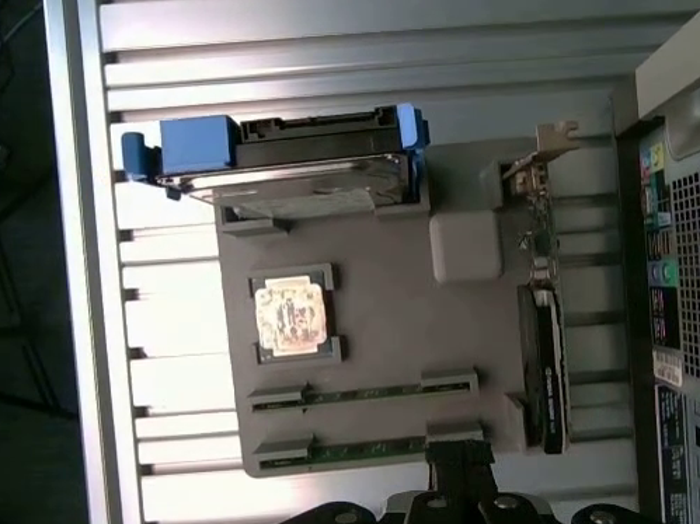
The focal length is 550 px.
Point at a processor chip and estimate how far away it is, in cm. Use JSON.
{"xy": [292, 322], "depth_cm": 34.9}
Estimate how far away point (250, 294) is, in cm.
35.0
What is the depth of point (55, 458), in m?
1.18
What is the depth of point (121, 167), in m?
0.37
